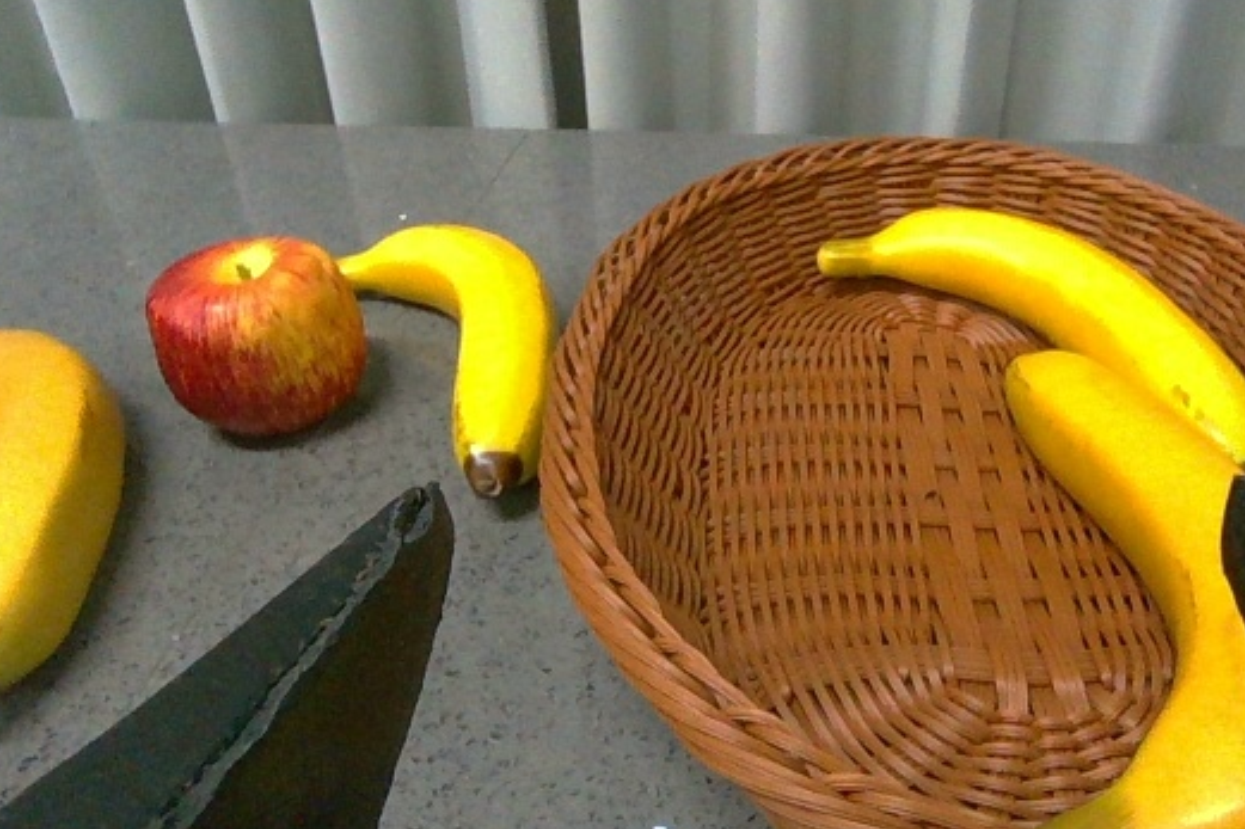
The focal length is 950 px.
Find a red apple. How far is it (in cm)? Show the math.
Location: (259, 338)
Endpoints: (233, 242), (284, 431)
Span in the image = √((284 − 233)² + (431 − 242)²) = 196 px
Real span ≈ 7.2 cm
Depth = focal length × real span ÷ span in the image = 950 × 7.2 ÷ 196 = 34.9 cm
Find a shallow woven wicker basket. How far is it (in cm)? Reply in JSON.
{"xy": [816, 548], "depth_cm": 29.5}
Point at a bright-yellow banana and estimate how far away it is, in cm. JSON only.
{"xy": [1019, 266], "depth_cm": 38.7}
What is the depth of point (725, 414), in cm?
35.2
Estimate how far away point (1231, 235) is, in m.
0.365
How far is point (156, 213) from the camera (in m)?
0.527
